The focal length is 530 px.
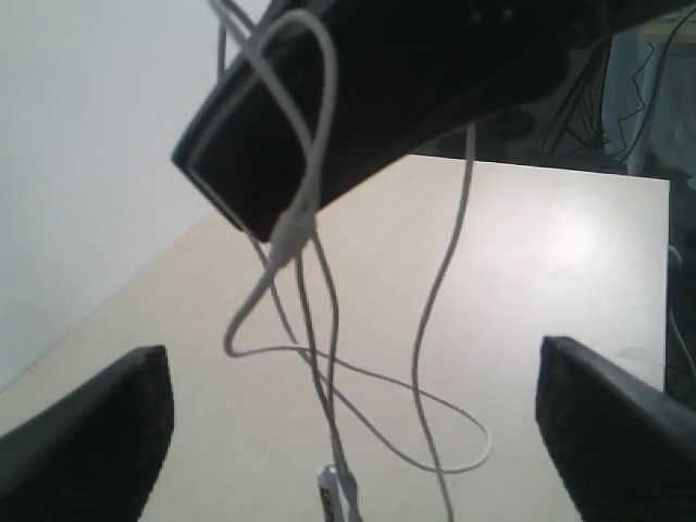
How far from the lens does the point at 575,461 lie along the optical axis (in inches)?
4.03

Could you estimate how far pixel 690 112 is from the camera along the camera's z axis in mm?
2175

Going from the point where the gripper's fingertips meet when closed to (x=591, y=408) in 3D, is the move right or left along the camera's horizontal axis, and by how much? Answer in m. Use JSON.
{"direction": "right", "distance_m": 0.042}

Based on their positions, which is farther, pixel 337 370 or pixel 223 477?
pixel 337 370

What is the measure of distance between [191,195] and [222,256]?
0.457 ft

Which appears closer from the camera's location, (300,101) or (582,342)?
(300,101)

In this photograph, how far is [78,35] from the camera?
0.67 meters

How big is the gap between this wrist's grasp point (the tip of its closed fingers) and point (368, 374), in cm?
50.5

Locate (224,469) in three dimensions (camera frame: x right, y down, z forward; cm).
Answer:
(-12.1, 23.1, 53.4)

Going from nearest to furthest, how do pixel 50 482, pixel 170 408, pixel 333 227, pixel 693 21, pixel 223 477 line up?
pixel 50 482 → pixel 170 408 → pixel 223 477 → pixel 333 227 → pixel 693 21

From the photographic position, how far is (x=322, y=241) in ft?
2.75

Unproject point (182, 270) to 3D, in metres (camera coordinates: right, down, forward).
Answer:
(-0.253, 0.052, 0.826)

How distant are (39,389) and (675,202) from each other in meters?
2.29

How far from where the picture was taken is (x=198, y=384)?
63.1 centimetres

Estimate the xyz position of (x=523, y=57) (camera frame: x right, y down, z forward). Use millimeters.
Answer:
(42, -42, 127)

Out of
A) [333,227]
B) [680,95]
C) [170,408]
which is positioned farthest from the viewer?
[680,95]

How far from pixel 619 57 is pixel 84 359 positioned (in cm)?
221.7

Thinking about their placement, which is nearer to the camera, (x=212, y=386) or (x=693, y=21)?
(x=212, y=386)

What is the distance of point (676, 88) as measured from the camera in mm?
2150

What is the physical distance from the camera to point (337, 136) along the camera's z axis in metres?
0.13

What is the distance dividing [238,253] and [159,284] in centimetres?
12.5

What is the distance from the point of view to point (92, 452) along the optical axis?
0.285 feet

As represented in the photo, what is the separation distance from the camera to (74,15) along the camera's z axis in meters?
0.67

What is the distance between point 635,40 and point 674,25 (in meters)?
0.61

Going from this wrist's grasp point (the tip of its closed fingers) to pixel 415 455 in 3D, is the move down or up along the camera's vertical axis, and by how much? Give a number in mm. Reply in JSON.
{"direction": "down", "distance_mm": 179}

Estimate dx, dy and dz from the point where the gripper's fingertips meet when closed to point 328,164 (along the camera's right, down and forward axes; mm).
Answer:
(-6, -50, 16)

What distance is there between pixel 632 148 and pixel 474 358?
1378mm
